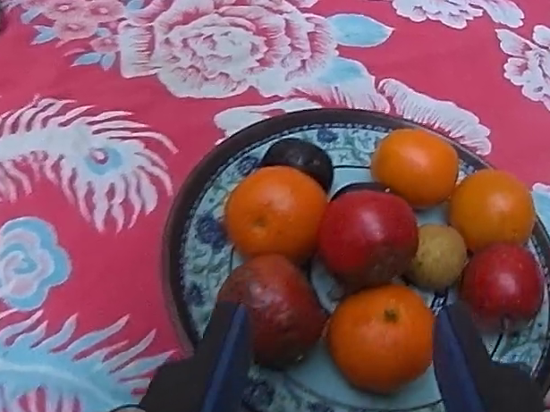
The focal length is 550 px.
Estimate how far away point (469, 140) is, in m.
0.262
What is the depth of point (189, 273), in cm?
17.3
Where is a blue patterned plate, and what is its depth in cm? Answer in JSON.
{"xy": [308, 407], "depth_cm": 15.7}
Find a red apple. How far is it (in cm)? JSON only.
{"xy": [368, 241], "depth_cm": 15.7}
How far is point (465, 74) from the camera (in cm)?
29.9
